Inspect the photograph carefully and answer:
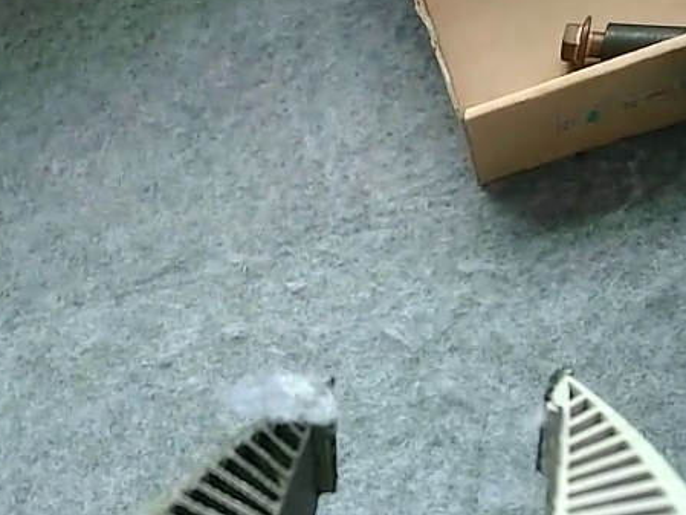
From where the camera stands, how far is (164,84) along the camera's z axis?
358 millimetres

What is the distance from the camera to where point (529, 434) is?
242mm

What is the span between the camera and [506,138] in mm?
252

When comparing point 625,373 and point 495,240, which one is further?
point 495,240

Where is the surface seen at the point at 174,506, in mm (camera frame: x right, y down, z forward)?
(-24, 36, 98)

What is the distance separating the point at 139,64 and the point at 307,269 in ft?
0.514

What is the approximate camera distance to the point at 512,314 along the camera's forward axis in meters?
0.260

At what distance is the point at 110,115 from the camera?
0.362 metres

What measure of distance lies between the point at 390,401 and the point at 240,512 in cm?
16.9

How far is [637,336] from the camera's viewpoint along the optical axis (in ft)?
0.797

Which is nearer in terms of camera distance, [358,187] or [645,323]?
[645,323]

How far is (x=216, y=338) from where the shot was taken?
29.6cm

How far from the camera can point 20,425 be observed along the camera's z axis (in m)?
0.311

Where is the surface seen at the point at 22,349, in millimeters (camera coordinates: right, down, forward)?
(-149, 43, 326)

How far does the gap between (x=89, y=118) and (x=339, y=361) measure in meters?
0.194

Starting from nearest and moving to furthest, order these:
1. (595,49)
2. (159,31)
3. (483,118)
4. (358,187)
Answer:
(483,118) → (595,49) → (358,187) → (159,31)

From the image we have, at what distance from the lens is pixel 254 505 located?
0.101 metres

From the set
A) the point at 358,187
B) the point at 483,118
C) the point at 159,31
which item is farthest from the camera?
the point at 159,31

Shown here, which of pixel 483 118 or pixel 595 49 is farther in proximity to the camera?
pixel 595 49

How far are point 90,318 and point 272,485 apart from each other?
0.782ft

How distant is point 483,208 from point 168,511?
0.208 m

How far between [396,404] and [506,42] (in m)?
0.163

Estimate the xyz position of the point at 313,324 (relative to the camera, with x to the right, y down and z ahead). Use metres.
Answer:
(-0.012, 0.028, 0.284)
